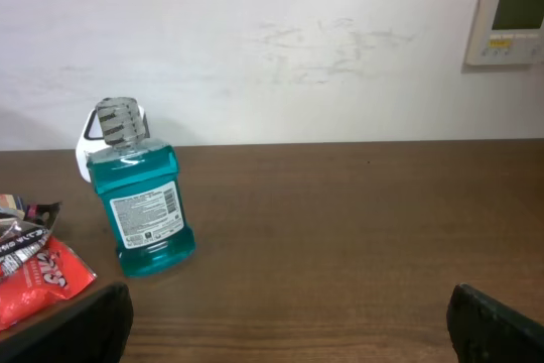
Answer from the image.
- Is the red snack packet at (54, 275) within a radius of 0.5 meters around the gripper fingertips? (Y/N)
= Y
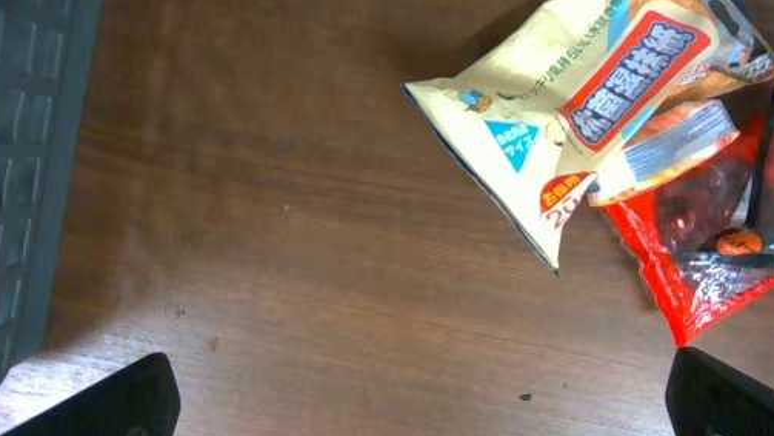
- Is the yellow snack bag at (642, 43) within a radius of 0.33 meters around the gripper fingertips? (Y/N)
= Y
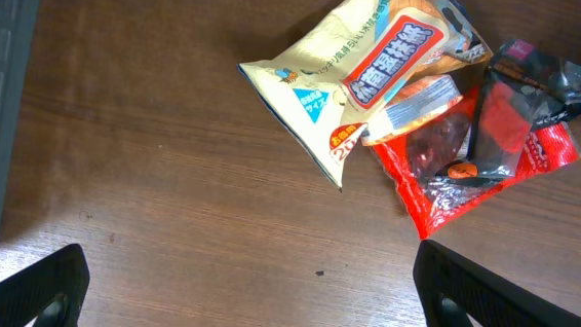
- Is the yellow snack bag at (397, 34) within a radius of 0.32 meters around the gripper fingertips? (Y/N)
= Y
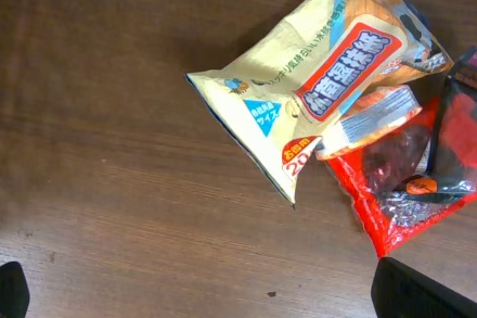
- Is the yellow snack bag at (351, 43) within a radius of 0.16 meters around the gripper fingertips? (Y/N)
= N
